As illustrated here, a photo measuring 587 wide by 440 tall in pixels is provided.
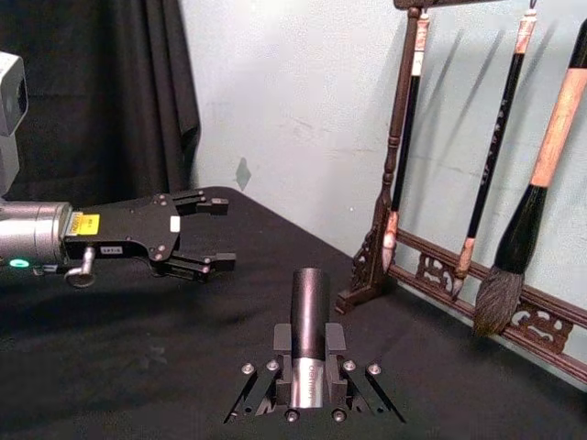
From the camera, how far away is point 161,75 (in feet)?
2.841

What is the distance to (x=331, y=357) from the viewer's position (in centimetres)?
14.5

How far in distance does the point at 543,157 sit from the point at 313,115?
0.369 m

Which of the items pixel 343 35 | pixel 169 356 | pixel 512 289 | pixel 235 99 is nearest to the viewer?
pixel 512 289

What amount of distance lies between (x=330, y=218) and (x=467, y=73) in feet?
0.962

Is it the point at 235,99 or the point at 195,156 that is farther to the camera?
the point at 195,156

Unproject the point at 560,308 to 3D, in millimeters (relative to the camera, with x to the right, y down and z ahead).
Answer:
(217, 71, 288)

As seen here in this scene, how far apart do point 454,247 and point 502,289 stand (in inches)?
4.91

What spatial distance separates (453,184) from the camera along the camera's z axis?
0.405 meters

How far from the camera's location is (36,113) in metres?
0.754

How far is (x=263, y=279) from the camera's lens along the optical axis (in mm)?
500

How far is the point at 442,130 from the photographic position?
0.403m

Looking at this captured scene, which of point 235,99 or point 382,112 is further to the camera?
point 235,99

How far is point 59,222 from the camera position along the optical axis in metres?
0.308

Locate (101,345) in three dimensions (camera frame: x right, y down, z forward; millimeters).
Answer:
(-199, 131, 376)

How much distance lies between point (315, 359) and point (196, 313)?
308 millimetres

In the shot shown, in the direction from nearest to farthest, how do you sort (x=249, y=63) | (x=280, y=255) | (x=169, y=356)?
(x=169, y=356), (x=280, y=255), (x=249, y=63)

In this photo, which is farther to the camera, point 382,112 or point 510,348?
point 382,112

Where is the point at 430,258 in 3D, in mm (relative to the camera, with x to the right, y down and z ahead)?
(146, 40, 378)

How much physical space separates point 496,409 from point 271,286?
0.916ft

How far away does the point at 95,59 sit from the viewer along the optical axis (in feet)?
2.616

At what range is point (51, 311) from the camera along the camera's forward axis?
422 mm

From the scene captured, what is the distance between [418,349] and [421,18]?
0.323m
